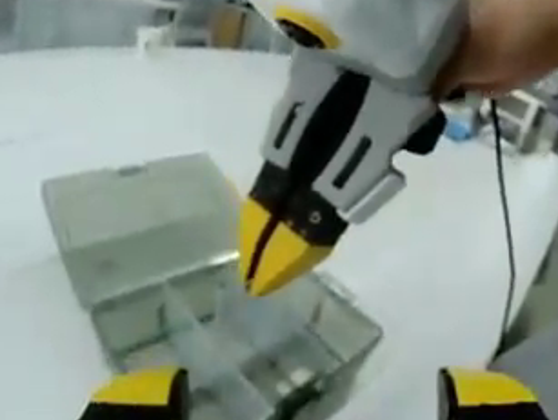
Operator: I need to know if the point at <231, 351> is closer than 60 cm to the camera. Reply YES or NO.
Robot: YES.
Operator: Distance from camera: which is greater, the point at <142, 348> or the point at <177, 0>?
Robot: The point at <177, 0>.
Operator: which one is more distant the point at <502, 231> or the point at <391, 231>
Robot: The point at <502, 231>.
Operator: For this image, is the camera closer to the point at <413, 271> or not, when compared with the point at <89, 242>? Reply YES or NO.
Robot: NO.
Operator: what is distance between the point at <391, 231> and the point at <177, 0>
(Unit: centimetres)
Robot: 287.3 cm.
